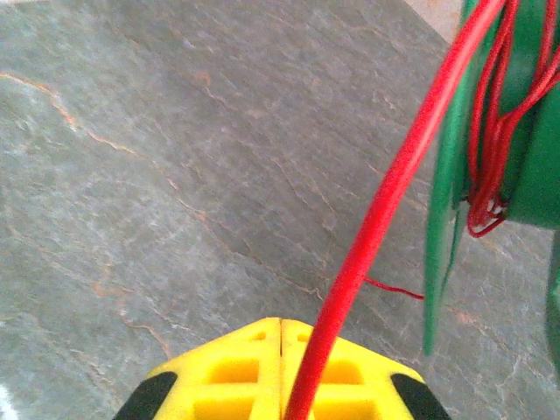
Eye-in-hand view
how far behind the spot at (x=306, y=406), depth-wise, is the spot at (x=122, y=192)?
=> 252 mm.
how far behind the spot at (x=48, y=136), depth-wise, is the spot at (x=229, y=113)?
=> 66 mm.
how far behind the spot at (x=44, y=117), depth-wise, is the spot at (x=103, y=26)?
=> 75 mm.
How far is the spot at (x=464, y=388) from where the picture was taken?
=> 298 mm.
